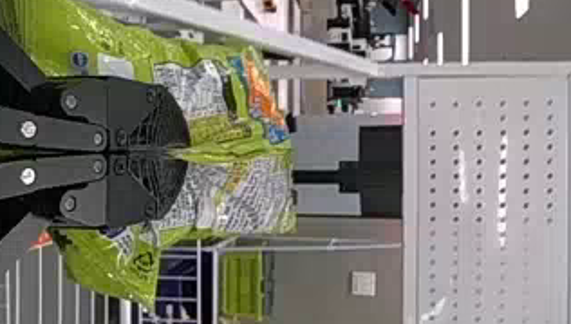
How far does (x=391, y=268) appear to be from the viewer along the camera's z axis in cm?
205.4

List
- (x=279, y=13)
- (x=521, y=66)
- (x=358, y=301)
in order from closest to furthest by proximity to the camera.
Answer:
(x=521, y=66) < (x=279, y=13) < (x=358, y=301)

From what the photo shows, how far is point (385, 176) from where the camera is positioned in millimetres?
1319

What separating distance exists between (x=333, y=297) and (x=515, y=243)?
1.834 meters

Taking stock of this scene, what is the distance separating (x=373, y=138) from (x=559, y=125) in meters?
1.021

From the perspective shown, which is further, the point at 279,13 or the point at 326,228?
the point at 326,228

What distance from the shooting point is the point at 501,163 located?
412 mm

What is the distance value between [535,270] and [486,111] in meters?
0.183

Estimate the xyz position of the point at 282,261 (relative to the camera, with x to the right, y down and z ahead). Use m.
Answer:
(-0.010, 0.551, 2.196)

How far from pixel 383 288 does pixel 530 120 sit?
1.828m

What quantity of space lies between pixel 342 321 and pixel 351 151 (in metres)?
0.927

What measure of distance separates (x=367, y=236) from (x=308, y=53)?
6.169ft

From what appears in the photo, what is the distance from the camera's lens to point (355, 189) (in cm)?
134.1

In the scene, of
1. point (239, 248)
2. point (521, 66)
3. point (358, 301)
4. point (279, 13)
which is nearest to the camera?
point (521, 66)

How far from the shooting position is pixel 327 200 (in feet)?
7.186

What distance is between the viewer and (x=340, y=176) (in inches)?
52.94

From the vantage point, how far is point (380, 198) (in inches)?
55.21

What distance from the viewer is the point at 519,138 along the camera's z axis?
1.325ft

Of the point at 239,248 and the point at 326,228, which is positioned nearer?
the point at 239,248

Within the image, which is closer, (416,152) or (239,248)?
(416,152)

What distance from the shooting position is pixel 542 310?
0.408 metres

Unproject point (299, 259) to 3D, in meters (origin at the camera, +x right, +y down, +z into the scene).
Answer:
(0.079, 0.538, 2.175)

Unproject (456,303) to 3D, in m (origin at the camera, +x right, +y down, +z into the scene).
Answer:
(0.192, 0.159, 0.427)
